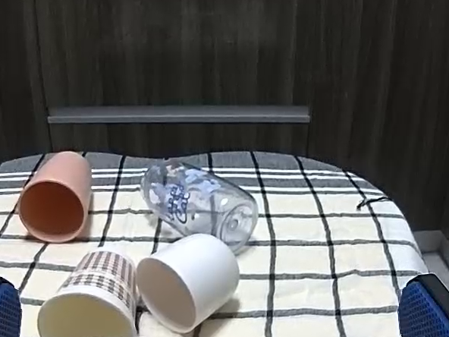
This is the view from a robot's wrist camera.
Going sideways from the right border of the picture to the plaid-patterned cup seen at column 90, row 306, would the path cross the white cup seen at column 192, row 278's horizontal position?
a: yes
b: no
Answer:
a
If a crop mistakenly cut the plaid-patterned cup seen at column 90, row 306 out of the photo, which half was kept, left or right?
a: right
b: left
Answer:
a
